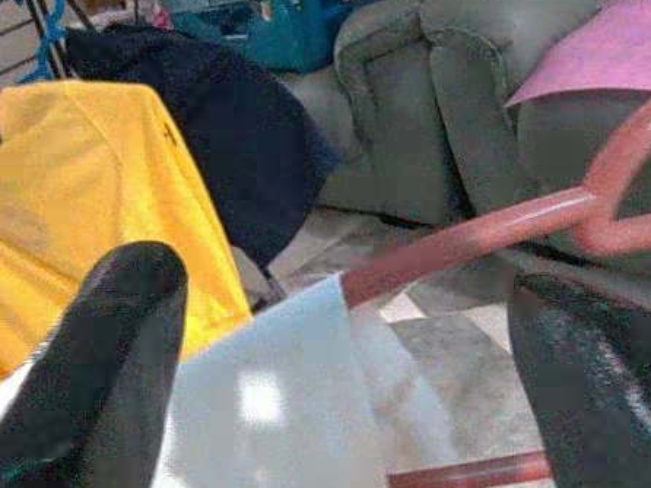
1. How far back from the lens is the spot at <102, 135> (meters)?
0.596
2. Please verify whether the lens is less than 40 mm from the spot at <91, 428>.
No
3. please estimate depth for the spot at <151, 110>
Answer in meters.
0.579
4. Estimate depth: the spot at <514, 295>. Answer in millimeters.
103
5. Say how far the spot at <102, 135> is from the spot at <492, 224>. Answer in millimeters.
511
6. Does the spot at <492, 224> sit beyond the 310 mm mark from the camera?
No
